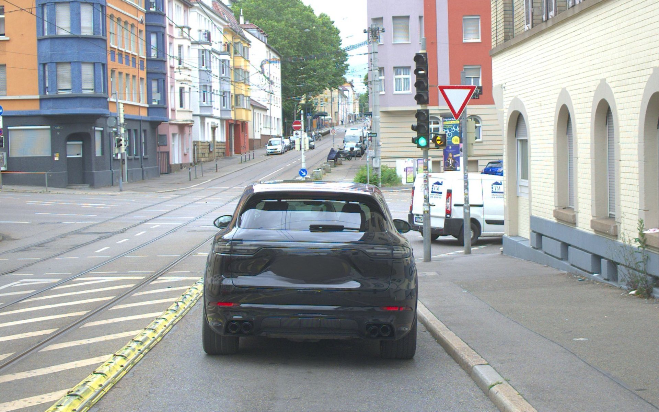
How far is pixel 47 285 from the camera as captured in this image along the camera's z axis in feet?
62.5

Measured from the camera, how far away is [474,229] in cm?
2769

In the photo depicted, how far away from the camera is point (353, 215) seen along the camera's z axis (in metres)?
10.1

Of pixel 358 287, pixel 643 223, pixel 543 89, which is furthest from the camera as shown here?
pixel 543 89

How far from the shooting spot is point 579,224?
1892cm

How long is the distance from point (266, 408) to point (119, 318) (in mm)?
6224

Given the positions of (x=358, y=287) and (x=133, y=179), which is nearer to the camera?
(x=358, y=287)

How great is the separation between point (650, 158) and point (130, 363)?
7.79 meters

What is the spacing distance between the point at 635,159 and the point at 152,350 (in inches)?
302

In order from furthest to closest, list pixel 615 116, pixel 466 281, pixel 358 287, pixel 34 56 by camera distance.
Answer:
pixel 34 56, pixel 466 281, pixel 615 116, pixel 358 287

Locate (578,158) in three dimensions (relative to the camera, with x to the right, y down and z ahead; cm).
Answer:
(428, -74, 2004)

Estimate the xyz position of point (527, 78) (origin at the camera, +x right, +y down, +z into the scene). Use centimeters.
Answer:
(405, -247, 2382)

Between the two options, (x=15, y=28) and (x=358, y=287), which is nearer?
(x=358, y=287)

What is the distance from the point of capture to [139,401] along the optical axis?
8.70 metres

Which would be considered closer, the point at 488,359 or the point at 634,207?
the point at 488,359

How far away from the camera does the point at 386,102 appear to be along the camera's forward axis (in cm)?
6450

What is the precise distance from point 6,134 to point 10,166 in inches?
74.7

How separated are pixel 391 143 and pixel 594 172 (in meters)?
60.7

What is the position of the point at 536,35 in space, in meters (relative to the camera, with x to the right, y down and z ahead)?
(4.02, -3.16, 22.57)

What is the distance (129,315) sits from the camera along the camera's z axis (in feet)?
47.9

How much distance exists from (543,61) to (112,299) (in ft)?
32.0

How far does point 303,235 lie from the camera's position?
394 inches

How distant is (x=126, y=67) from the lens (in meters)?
73.4
